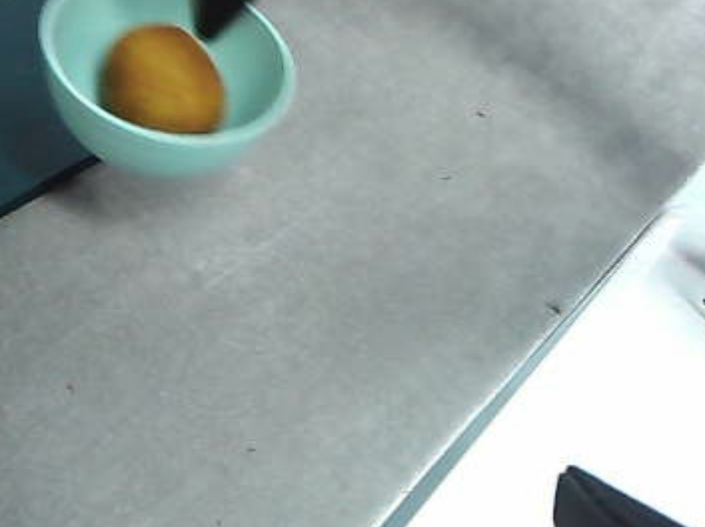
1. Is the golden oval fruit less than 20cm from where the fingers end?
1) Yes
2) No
2
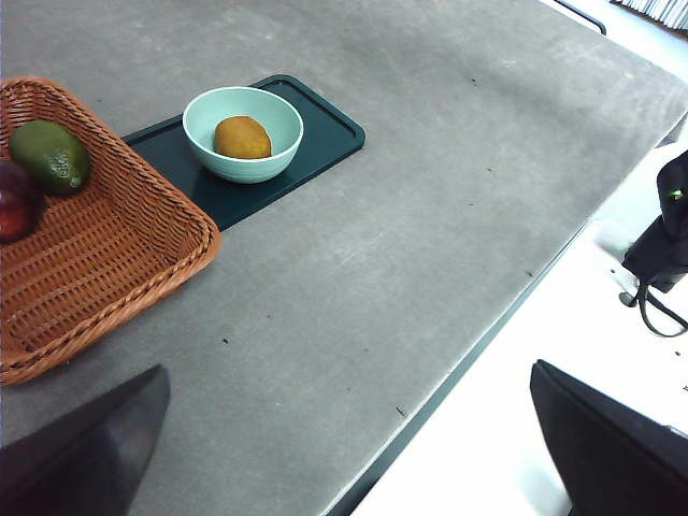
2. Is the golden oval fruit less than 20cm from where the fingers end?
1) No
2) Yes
1
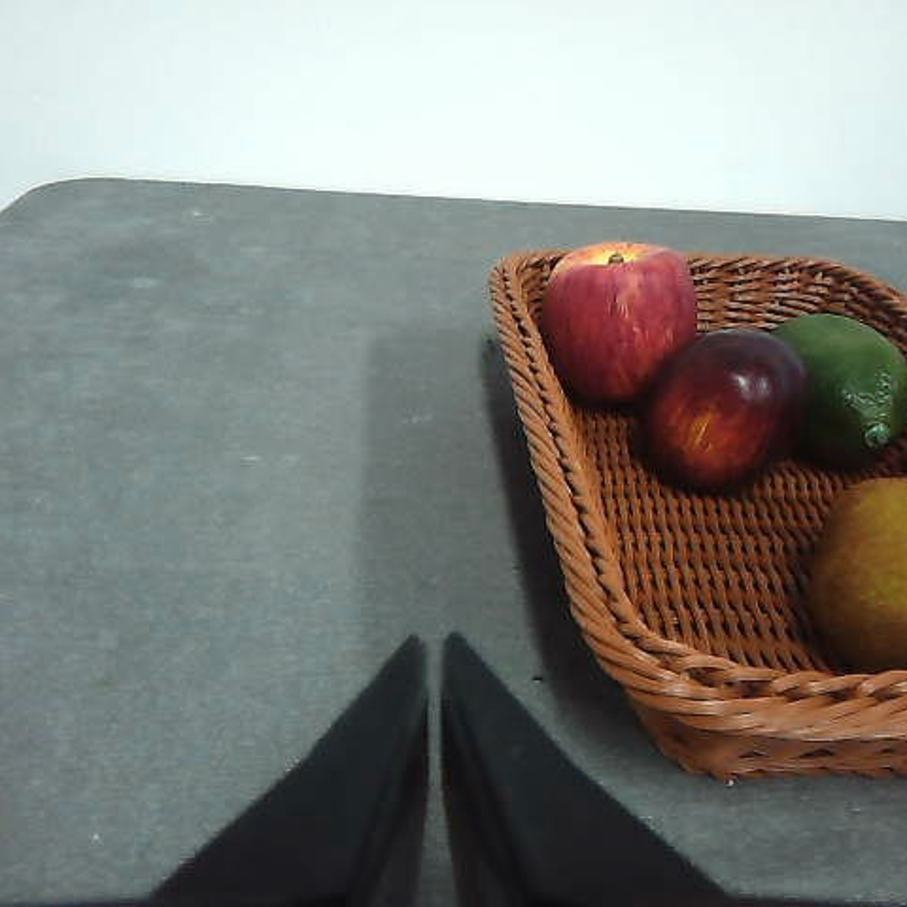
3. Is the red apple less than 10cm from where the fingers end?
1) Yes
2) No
2
